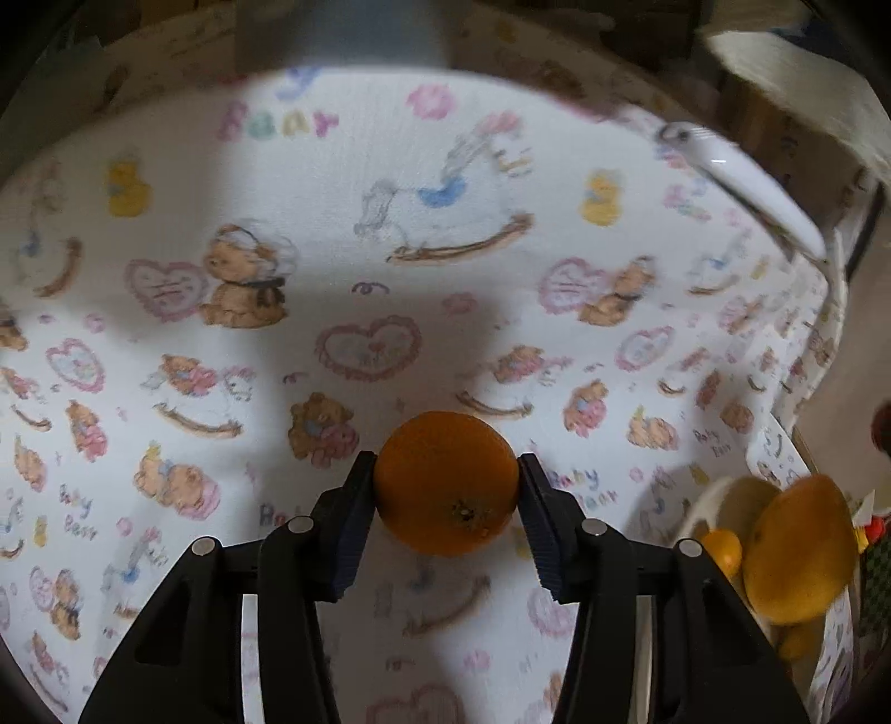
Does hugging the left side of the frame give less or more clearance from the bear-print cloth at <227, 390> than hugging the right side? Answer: less
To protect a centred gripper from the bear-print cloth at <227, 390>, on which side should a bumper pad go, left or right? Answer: left
